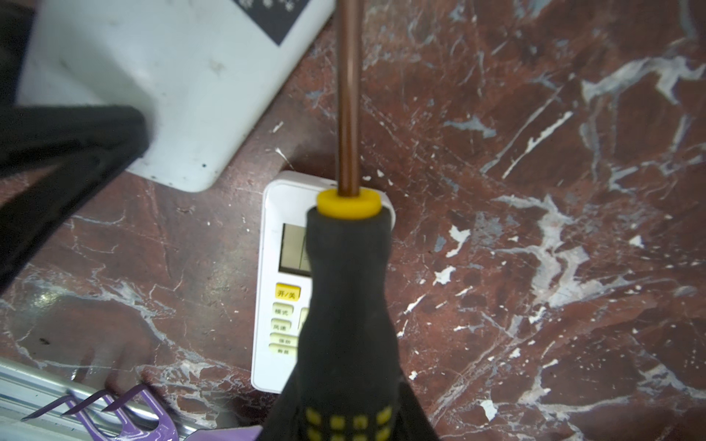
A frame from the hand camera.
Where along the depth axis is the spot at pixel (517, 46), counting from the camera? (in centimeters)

9.0 cm

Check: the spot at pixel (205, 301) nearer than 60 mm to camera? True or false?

false

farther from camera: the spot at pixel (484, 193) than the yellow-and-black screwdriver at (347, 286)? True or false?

true

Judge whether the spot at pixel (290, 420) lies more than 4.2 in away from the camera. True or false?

false

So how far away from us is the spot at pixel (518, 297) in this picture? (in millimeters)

142 mm

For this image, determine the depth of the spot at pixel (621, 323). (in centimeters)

14.9 cm

